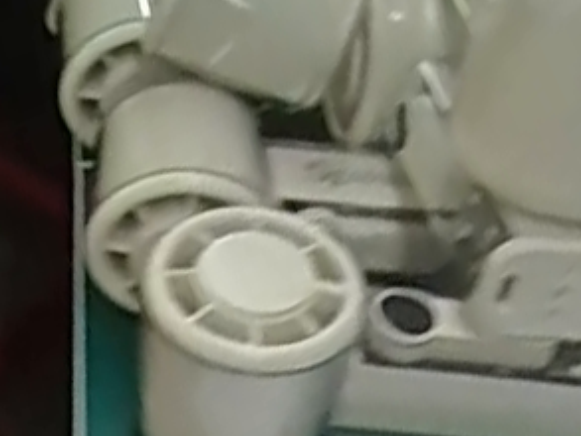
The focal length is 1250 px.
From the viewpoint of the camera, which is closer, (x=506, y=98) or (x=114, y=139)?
(x=506, y=98)

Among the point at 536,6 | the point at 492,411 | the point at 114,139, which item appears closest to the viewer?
the point at 536,6

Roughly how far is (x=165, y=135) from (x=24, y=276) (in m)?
0.995

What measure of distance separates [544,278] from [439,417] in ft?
0.172

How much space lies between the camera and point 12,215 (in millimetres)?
1332

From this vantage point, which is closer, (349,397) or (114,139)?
(349,397)

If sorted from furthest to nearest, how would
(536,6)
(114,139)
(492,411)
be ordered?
(114,139)
(492,411)
(536,6)

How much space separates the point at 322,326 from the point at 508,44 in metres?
0.087

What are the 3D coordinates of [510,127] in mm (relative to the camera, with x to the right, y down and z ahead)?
(58, -24, 332)

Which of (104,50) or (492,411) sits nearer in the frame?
(492,411)

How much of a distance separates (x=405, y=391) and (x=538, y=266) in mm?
51

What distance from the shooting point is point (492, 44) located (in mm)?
327

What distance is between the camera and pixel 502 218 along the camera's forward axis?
1.071ft

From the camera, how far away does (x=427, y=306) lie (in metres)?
0.335

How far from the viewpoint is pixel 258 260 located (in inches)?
12.91

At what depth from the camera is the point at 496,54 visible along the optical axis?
0.328m

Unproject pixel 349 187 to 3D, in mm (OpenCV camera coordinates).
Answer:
(18, -10, 392)

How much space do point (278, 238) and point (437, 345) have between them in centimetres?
5.0

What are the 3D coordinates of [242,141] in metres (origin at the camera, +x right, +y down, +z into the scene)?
(-0.015, -0.024, 0.395)

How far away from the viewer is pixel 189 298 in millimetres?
323

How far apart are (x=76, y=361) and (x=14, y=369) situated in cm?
75.3

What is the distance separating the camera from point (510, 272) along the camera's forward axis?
0.319 metres

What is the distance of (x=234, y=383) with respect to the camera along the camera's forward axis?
1.111 feet
